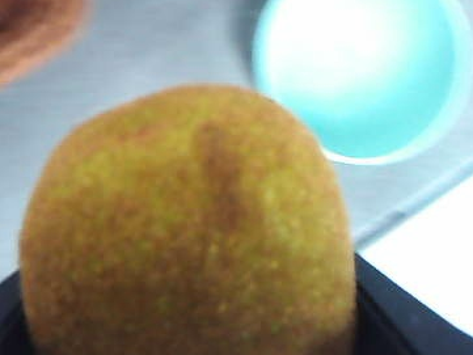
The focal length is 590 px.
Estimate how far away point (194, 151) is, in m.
0.083
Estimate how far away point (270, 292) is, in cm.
7.9
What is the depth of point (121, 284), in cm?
7.9
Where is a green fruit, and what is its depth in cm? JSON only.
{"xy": [189, 287], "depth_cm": 7.8}
